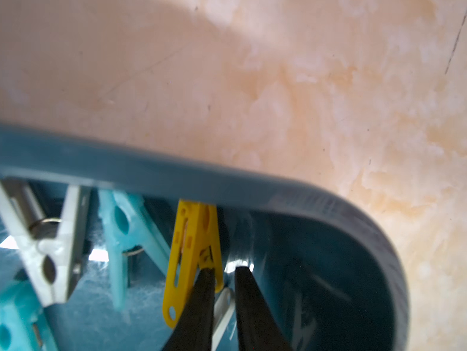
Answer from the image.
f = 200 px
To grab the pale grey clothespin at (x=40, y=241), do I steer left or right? Left.
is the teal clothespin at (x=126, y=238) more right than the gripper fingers No.
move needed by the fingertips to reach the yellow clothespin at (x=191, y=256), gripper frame Left: 1.2 centimeters, up: 2.6 centimeters, back: 0.8 centimeters.
